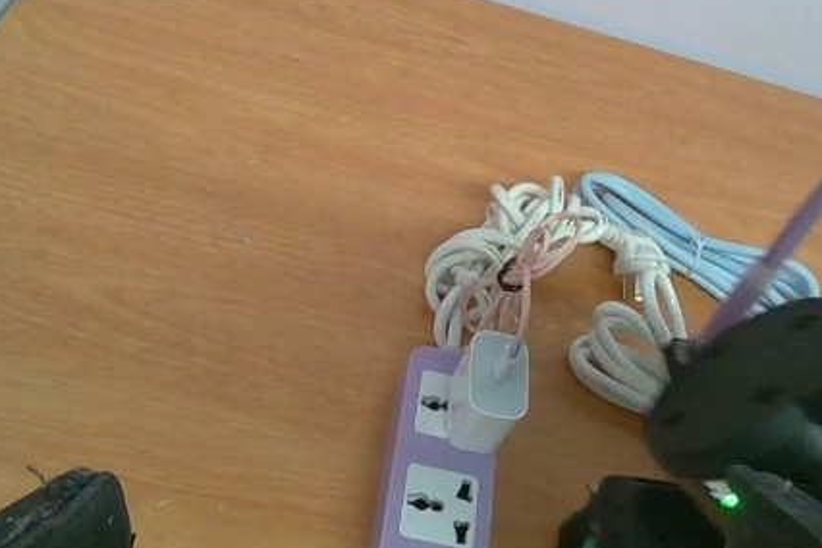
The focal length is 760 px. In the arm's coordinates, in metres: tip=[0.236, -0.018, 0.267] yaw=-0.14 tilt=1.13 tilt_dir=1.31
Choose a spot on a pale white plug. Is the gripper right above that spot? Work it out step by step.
Pale white plug: pixel (489, 388)
Going straight down, the gripper lands: below the image
Gap right in the image ≈ 0.078 m
Gap up in the image ≈ 0.125 m
Image right, in the arm's axes = (cos(yaw), sin(yaw)) = (cos(-0.14), sin(-0.14)) = (0.990, -0.140)
Image up, in the arm's axes = (-sin(yaw), cos(yaw)) = (0.140, 0.990)
Move = gap right × image right + gap up × image up = 0.078 × (0.990, -0.140) + 0.125 × (0.140, 0.990) = (0.095, 0.113) m
New position = tip + move = (0.236, -0.018) + (0.095, 0.113) = (0.331, 0.095) m
Length of the move = √(0.095² + 0.113²) = 0.148 m
Lined up (within 0.02 m)? 0.148 ≥ 0.02, so no
